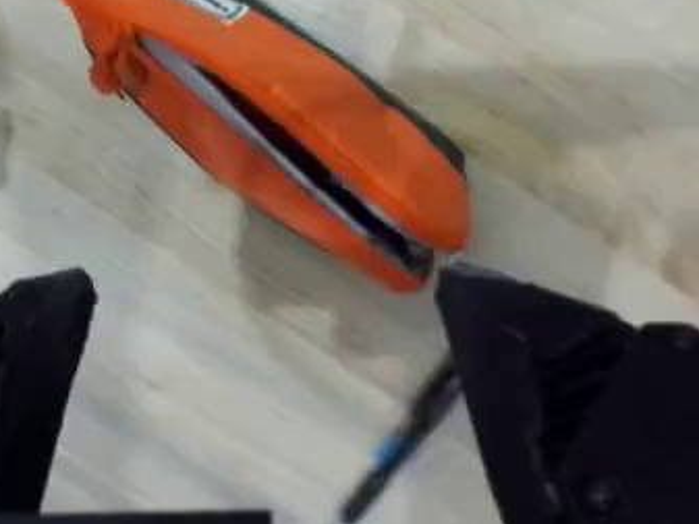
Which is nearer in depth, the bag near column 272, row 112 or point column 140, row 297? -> The bag near column 272, row 112.
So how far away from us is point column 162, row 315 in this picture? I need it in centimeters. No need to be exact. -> 44 cm.
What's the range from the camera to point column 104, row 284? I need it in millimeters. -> 435 mm.
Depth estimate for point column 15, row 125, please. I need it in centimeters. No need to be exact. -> 42 cm.
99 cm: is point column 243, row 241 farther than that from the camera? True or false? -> False.
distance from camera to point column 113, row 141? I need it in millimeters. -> 420 mm.
